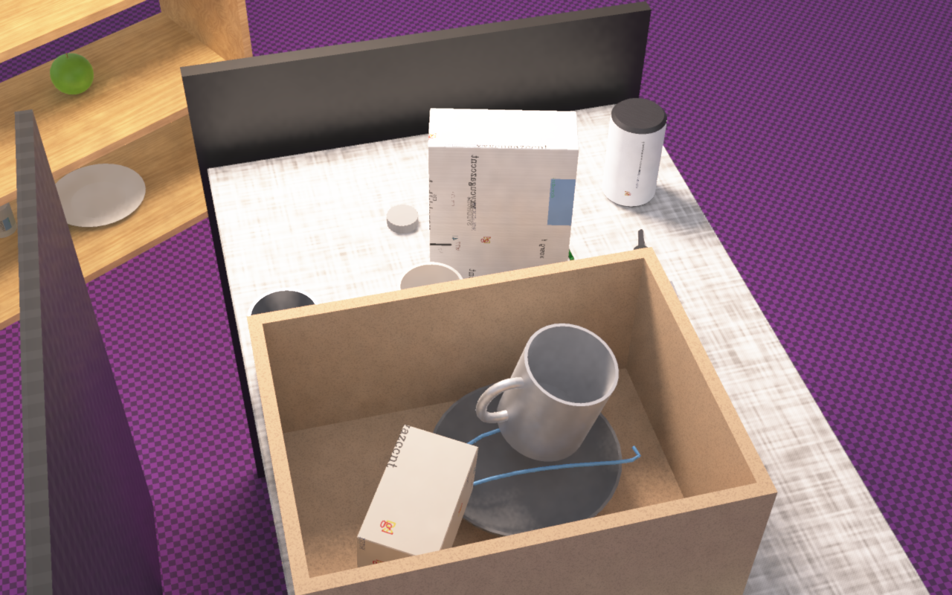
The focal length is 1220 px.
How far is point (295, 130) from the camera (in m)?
1.553
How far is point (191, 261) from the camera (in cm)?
239.7
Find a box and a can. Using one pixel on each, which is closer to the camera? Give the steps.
Box: pixel (500, 188), depth: about 127.2 cm
Can: pixel (634, 152), depth: about 143.3 cm
Comparison: 127.2 < 143.3
Closer: box
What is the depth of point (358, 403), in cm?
124.5
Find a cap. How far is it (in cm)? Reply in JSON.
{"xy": [402, 219], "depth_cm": 146.0}
